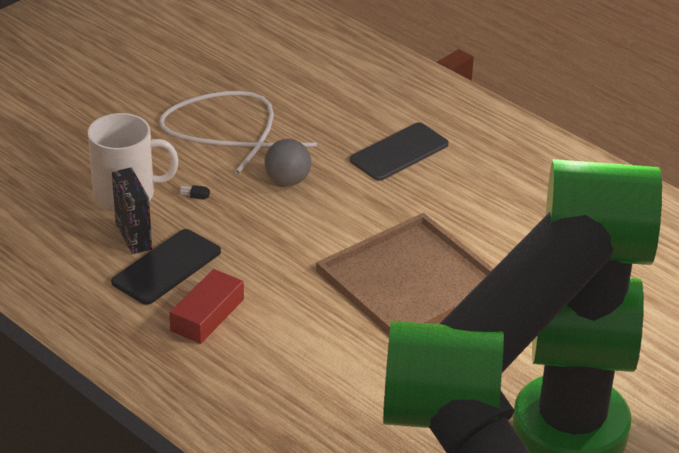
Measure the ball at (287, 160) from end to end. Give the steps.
Real size ≈ 6.5 cm
Opposite edges: (287, 139), (287, 185)
Apparent size = 185 - 139 = 46 px
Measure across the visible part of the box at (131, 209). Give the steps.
Real size ≈ 11.5 cm
Opposite edges: (128, 168), (135, 253)
Apparent size = √((135 - 128)² + (253 - 168)²) = 85 px
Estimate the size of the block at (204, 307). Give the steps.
Real size ≈ 10.8 cm
Opposite edges: (178, 334), (235, 277)
Apparent size = √((235 - 178)² + (334 - 277)²) = 81 px
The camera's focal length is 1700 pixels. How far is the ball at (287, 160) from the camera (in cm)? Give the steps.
Distance from the camera = focal length × real size / apparent size = 1700 × 6.5 / 46 = 240.2 cm
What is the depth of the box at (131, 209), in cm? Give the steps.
Distance from the camera = focal length × real size / apparent size = 1700 × 11.5 / 85 = 230.0 cm
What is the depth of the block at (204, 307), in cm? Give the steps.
Distance from the camera = focal length × real size / apparent size = 1700 × 10.8 / 81 = 226.7 cm
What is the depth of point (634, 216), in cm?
179.4
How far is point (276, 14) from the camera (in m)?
2.768
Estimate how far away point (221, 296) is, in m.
2.170
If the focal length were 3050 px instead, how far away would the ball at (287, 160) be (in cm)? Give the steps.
Distance from the camera = focal length × real size / apparent size = 3050 × 6.5 / 46 = 431.0 cm
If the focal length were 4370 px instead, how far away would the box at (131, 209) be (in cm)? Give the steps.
Distance from the camera = focal length × real size / apparent size = 4370 × 11.5 / 85 = 591.2 cm
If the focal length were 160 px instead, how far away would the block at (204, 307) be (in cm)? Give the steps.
Distance from the camera = focal length × real size / apparent size = 160 × 10.8 / 81 = 21.3 cm
